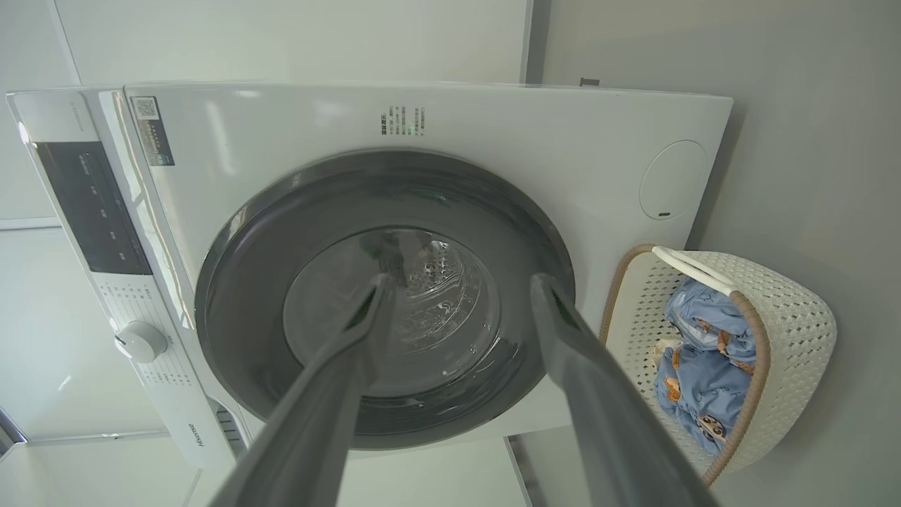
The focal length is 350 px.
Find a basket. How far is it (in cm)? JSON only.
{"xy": [790, 317], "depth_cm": 30.4}
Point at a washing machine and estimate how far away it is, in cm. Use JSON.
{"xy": [248, 194], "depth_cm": 36.5}
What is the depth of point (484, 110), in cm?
36.2
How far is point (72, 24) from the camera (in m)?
0.73
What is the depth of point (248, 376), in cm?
43.2
